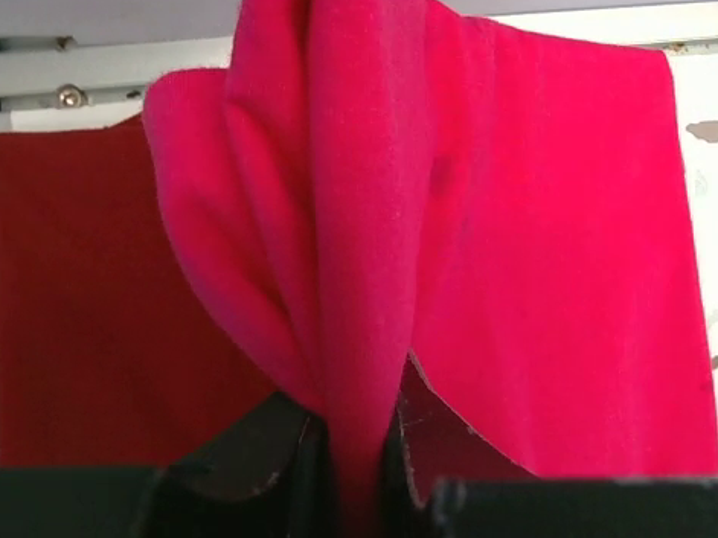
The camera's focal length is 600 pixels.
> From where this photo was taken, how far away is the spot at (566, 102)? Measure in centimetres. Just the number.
26.4
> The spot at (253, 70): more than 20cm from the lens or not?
No.
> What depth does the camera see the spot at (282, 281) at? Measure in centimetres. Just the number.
10.3
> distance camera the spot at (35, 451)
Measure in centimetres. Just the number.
25.4
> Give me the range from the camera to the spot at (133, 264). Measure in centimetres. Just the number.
26.0
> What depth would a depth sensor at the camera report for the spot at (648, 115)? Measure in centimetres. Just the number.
27.4
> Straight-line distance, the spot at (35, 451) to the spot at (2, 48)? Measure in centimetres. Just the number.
18.0
